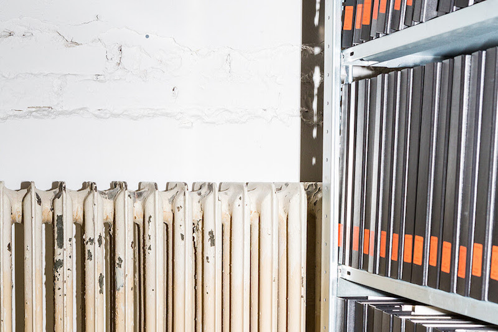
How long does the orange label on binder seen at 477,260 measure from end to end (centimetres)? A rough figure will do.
It measures roughly 4 cm.
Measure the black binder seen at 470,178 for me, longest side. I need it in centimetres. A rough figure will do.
32 cm end to end.
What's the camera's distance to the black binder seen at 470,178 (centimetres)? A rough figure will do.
It's about 98 cm away.
